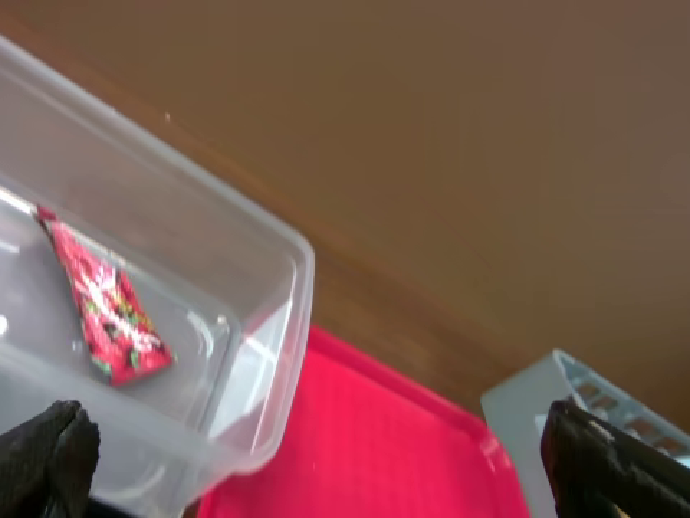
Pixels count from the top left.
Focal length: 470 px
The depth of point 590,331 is 72.9 centimeters.
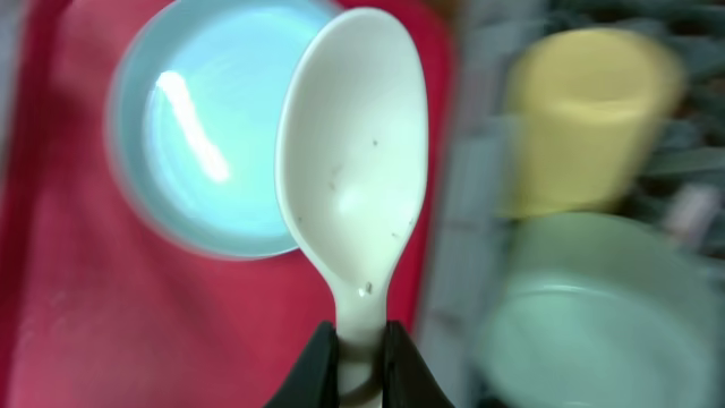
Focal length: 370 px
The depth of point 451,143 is 24.3 centimeters.
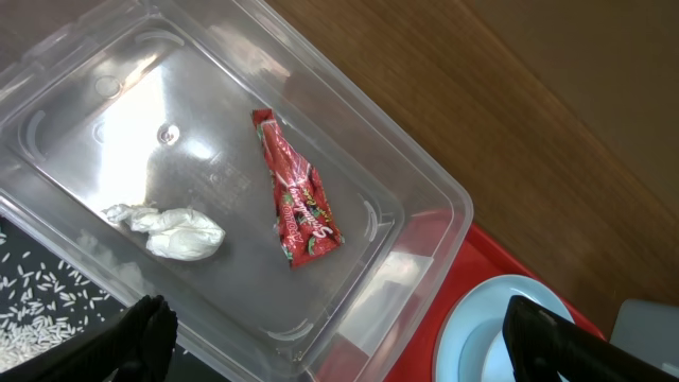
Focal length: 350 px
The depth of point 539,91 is 44.0 centimeters.
